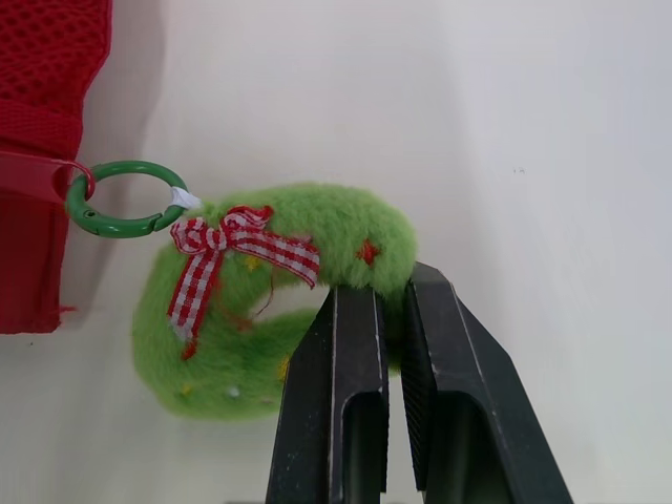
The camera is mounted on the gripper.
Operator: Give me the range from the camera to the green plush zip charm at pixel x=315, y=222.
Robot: 3.4 inches
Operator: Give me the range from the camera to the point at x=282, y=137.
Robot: 5.4 inches
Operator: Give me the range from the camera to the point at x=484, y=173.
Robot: 6.0 inches
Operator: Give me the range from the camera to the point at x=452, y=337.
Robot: 2.6 inches
